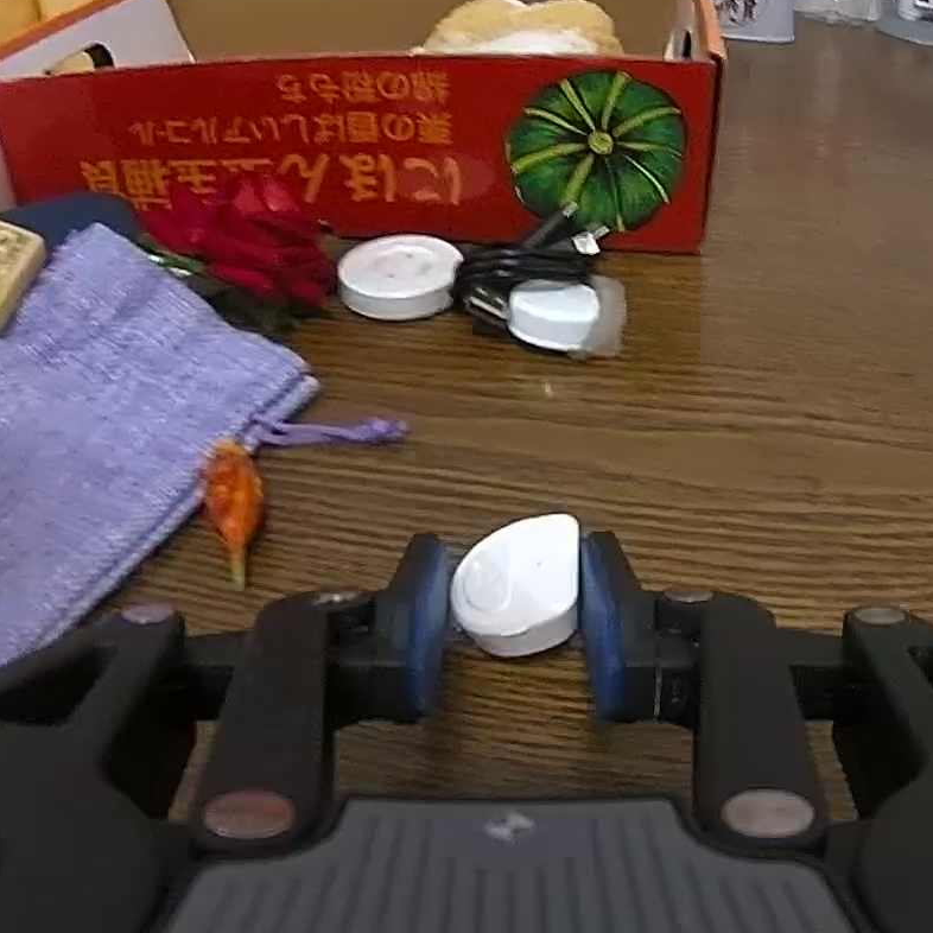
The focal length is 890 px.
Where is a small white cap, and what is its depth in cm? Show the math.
Position in the image: (401, 274)
Opposite edges: (338, 278), (455, 278)
Span in pixels = 455 - 338 = 117 px
Physical span ≈ 3.7 cm
Depth = focal length · physical span / span in pixels = 890 · 3.7 / 117 = 28.1 cm
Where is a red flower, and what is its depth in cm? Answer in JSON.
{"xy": [256, 236], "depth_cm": 25.6}
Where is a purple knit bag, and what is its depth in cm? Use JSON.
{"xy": [84, 424], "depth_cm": 21.4}
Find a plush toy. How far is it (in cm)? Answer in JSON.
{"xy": [559, 27], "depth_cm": 37.1}
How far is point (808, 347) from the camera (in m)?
0.257
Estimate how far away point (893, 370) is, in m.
0.247
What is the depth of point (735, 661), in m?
0.081
